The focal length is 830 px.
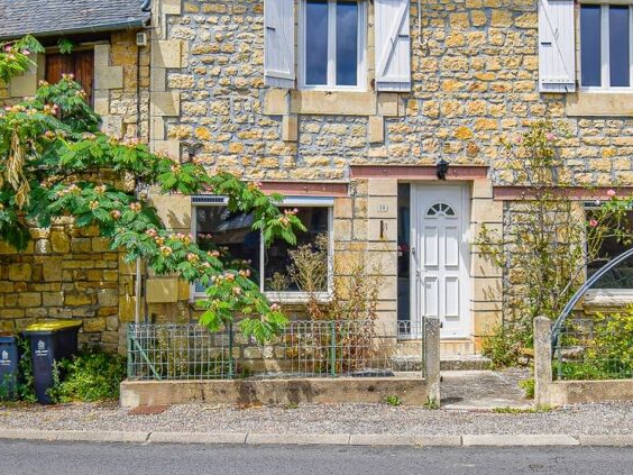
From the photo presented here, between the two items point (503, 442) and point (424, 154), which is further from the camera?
point (424, 154)

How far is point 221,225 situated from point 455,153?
10.4ft

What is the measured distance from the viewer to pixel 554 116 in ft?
35.6

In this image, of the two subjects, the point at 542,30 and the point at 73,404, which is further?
the point at 542,30

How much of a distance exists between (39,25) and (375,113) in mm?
4608

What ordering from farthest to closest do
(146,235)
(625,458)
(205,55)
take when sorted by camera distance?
(205,55), (146,235), (625,458)

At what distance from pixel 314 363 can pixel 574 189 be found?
421cm

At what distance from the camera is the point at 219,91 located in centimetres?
1042

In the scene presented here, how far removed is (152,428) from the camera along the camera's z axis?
7.78 meters

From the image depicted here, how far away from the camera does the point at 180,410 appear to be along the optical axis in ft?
27.7

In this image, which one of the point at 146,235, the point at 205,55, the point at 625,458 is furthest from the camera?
the point at 205,55

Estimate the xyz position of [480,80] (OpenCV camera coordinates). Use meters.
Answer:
(2.14, -2.06, 10.76)

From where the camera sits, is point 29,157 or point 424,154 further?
point 424,154

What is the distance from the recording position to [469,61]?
10749 millimetres

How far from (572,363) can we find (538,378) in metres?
0.80

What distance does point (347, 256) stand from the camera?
10553mm

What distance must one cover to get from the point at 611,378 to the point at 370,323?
2.72 meters

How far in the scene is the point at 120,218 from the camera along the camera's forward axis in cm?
881

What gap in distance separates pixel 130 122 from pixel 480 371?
17.8 feet

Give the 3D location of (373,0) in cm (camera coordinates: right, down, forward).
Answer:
(74, -309, 1067)

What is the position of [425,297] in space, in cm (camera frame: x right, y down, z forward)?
(143, 77, 1089)

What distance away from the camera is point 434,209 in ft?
35.9

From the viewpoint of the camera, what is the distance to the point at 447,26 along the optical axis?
1073 centimetres
